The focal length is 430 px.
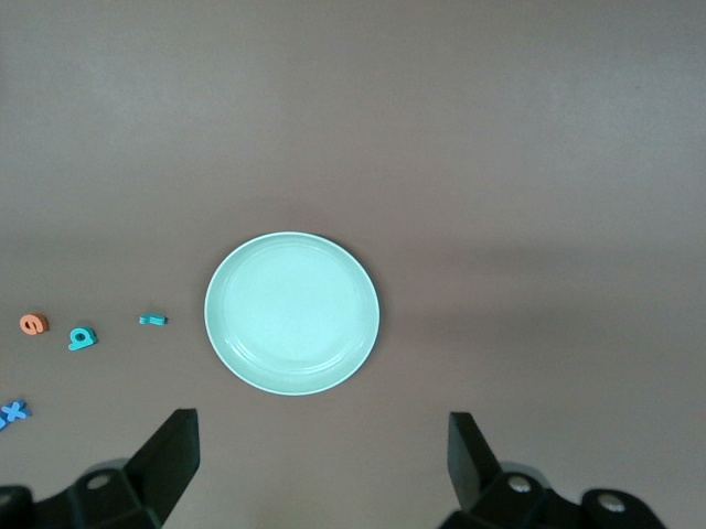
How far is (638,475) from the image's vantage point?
1.853 feet

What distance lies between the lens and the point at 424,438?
0.552m

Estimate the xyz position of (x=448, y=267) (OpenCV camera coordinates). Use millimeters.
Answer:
(108, 1, 498)

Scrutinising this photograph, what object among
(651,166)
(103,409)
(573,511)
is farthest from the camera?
(103,409)

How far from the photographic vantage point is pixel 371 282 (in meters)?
0.472

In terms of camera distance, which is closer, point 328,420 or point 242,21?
point 242,21

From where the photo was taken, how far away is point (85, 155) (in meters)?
0.463

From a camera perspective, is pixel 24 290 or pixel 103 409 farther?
pixel 103 409

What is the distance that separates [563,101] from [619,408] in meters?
0.387

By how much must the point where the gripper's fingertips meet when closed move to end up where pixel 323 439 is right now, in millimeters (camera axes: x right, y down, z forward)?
(-31, 165, 389)

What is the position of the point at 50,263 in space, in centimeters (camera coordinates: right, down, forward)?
(-35.6, -0.3, 49.2)

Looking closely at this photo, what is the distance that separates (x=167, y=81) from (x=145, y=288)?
0.233m

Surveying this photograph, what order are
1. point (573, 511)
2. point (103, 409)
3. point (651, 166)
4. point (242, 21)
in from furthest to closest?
point (103, 409) → point (651, 166) → point (242, 21) → point (573, 511)

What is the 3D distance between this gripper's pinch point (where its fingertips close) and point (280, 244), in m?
0.335

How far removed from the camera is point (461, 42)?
440mm

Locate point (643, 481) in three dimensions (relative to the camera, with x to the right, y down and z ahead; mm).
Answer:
(386, 288, 566)

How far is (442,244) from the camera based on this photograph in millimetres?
491

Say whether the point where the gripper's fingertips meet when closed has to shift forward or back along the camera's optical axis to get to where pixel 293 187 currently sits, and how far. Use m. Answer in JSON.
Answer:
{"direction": "forward", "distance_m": 0.310}

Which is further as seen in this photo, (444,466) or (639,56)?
(444,466)

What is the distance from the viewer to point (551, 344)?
1.711 ft

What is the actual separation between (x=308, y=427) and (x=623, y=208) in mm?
462

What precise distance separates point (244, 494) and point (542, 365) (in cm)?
42.7

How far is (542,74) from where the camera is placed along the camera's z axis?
449 mm

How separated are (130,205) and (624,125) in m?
0.554

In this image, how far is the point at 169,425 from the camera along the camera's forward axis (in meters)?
0.134

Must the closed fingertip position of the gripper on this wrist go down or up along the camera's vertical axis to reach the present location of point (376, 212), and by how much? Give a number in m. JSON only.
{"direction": "up", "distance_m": 0.121}
